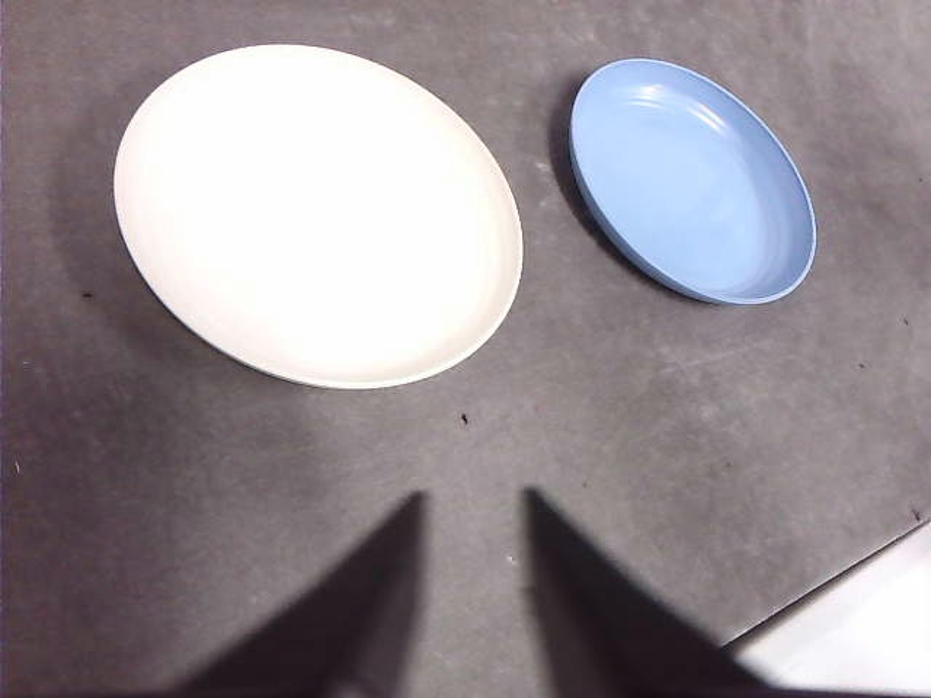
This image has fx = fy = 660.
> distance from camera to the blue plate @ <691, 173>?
48.9 cm.
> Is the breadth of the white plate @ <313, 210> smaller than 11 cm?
No.
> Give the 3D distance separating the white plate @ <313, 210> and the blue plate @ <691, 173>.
28.6 cm.
